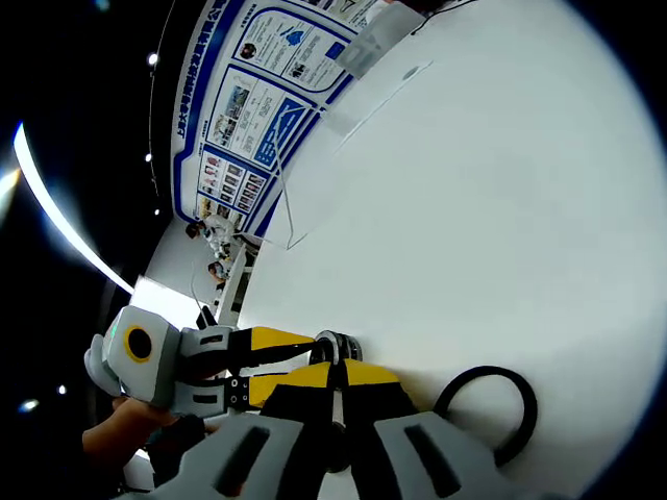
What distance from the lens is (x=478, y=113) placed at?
4.51 inches

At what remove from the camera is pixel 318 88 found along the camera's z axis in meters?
1.641

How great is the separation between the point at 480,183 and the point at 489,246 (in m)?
0.041

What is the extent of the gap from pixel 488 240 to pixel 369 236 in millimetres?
106

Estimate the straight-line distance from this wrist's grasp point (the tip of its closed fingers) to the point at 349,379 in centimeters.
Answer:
4.0

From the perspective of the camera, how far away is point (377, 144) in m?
0.252

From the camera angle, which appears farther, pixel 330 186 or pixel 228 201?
pixel 228 201

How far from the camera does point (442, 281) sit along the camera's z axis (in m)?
0.105

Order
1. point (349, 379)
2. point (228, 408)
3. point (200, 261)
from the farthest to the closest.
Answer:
point (200, 261)
point (228, 408)
point (349, 379)

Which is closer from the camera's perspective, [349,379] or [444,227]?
[349,379]

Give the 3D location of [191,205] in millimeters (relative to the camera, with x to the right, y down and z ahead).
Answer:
(-2690, -954, 3321)

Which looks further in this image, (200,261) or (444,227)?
(200,261)

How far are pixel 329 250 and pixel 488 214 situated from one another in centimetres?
17.3

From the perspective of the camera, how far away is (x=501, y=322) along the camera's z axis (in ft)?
0.226

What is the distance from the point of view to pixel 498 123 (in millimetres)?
97

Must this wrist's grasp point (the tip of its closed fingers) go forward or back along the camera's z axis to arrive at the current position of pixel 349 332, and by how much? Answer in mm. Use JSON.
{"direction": "forward", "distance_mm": 28}

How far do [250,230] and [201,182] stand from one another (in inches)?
50.73

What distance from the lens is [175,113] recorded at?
1.720 m

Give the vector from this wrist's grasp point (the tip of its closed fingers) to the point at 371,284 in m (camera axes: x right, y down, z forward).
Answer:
(0.020, -0.042, 0.030)

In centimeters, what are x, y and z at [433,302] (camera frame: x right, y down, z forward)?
(4.9, 2.3, 10.5)

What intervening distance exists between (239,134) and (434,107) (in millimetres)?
2680

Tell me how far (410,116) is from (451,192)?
15.3 cm

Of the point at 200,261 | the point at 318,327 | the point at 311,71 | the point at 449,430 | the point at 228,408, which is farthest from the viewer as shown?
the point at 200,261

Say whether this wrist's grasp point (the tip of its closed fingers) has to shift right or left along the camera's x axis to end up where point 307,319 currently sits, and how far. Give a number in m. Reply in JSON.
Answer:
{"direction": "left", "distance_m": 0.035}

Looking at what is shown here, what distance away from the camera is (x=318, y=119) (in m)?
1.966

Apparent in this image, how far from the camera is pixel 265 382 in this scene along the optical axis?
0.385 ft

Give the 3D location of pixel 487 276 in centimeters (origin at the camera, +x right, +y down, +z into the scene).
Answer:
(6.8, 0.9, 8.3)
